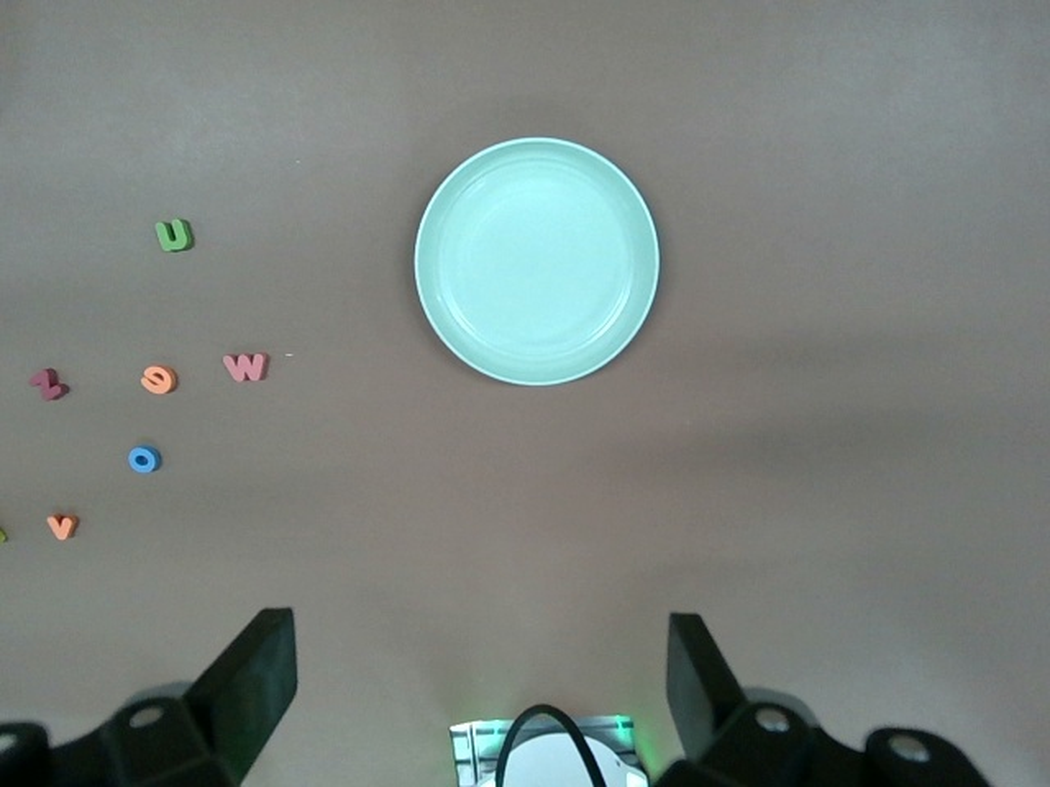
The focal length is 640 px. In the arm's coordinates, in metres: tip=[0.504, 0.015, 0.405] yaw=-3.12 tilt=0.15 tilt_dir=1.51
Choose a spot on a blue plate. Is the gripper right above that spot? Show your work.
Blue plate: at (537, 253)
Spot straight below the gripper: (517, 343)
Offset right in the image ≈ 0.019 m
Offset up in the image ≈ 0.077 m
Image right, in the arm's axes = (cos(yaw), sin(yaw)) = (cos(-3.12), sin(-3.12)) = (-1.000, -0.022)
Image up, in the arm's axes = (-sin(yaw), cos(yaw)) = (0.022, -1.000)
Move = offset right × image right + offset up × image up = 0.019 × (-1.000, -0.022) + 0.077 × (0.022, -1.000) = (-0.017, -0.077) m
Target = tip + move = (0.504, 0.015) + (-0.017, -0.077) = (0.487, -0.062) m
Length of the move = √((-0.017)² + (-0.077)²) = 0.079 m
Lined up (within 0.02 m)? 0.079 ≥ 0.02, so no
